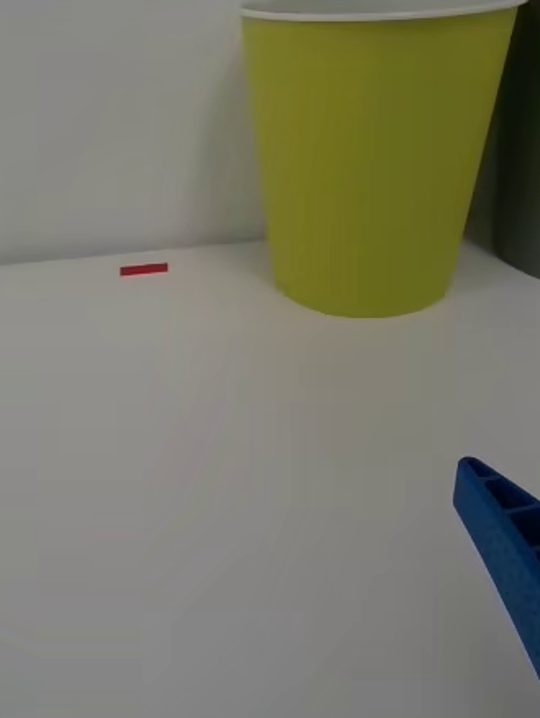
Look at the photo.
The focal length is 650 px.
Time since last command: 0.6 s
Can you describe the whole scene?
A yellow-green container with a pale rim sits on a white surface near a plain, light-coloured wall, with part of a dark grey object beside it on the right. A small red strip lies to the left of the container. A blue gripper finger reaches in from the lower right, and most of the surface is empty.
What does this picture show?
A yellow-green tapered container with a white rim stands on a white surface, with a blue gripper finger at the right edge.
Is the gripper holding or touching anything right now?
No, the visible blue gripper finger isn't holding or touching any object.
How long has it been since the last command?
It has been 0.6 seconds since the last command.
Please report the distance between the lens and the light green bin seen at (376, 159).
0.446 meters
